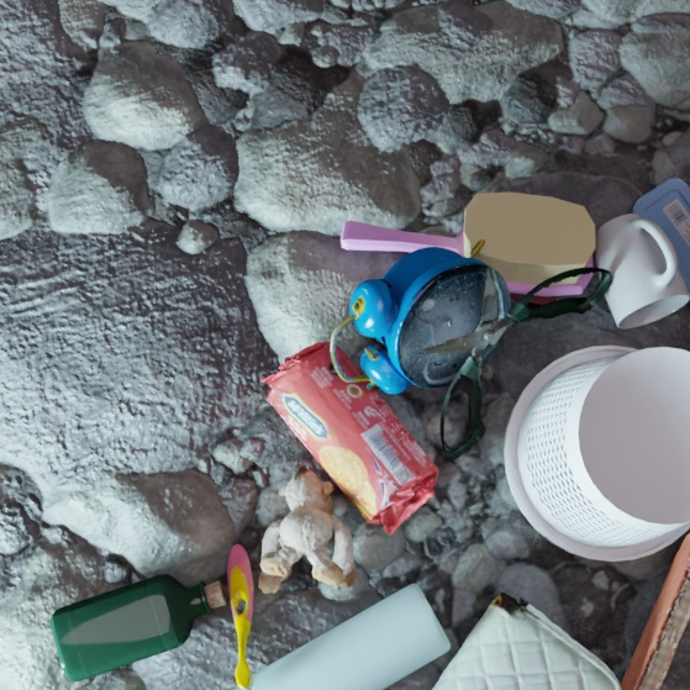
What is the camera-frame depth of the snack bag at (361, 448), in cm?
97.5
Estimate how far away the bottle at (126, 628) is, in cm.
93.4
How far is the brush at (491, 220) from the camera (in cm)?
101.3
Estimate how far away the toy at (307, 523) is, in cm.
96.6
